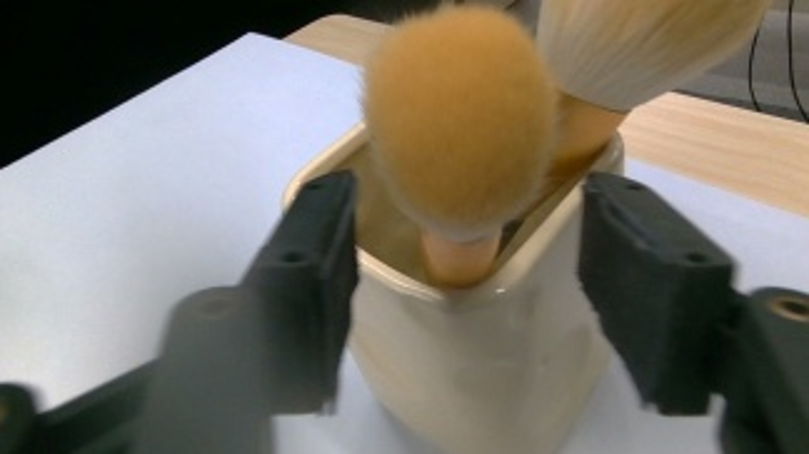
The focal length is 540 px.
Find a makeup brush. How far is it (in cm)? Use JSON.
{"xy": [455, 76], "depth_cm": 7.6}
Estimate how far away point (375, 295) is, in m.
0.138
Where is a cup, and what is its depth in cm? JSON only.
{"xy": [483, 357], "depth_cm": 13.3}
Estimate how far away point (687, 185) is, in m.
0.278
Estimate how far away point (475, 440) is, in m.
0.165
